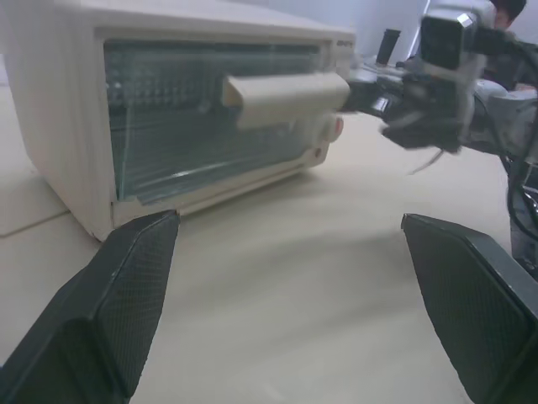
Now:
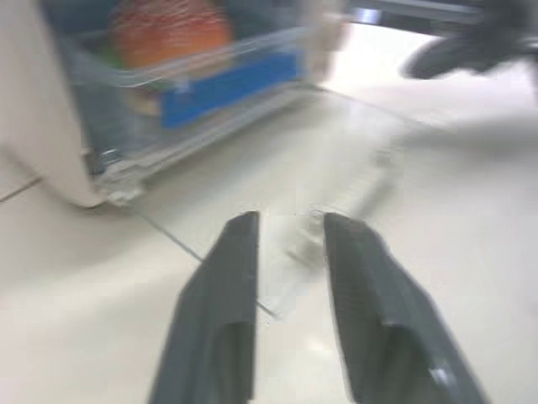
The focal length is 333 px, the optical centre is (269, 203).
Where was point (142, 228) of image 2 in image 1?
hidden
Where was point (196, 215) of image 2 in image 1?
[198, 253]
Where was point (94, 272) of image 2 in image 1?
hidden
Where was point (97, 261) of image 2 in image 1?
hidden
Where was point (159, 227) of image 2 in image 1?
hidden
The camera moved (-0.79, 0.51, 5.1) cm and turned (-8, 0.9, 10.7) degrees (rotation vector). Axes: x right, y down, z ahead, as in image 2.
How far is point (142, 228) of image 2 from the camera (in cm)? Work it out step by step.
Match in image 1: hidden, so can't triangulate
Depth by eye ≈ 22.7 cm
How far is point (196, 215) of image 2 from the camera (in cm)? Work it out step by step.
Match in image 1: (198, 253)
Lens distortion: small
With the camera's turn undone = (198, 253) rotated by (8, -0.9, -10.7) degrees = (200, 219)
Parallax in x = 200 - 196 = 4 px, too small to triangulate
Depth by eye ≈ 23.9 cm
